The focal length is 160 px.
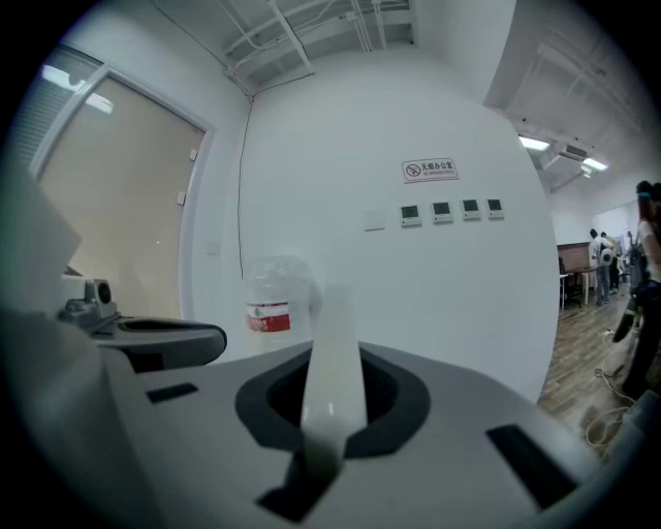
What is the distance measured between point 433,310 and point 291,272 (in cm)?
56.1

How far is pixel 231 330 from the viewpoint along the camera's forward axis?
859 mm

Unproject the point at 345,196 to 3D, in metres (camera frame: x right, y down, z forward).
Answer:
(0.059, -0.312, 0.687)

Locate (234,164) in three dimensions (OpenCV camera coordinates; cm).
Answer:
(-78.1, -78.9, 99.0)

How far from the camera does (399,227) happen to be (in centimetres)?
60.3

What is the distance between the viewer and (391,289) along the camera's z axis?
1.956ft

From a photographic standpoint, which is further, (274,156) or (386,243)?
(274,156)

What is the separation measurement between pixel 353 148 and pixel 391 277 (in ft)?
2.21

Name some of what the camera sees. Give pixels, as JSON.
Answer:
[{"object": "thin white curved handle", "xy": [333, 351]}]

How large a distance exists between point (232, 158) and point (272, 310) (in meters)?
1.29

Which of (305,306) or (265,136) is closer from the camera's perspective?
(305,306)

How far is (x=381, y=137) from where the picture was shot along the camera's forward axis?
2.130ft

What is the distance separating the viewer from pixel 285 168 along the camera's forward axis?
2.683ft

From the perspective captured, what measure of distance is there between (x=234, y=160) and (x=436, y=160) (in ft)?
4.58

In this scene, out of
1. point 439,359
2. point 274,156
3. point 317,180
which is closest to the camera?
point 439,359

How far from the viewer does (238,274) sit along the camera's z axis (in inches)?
34.12

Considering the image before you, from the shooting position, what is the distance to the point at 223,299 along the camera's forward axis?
35.48 inches

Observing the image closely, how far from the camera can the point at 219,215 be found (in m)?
0.93
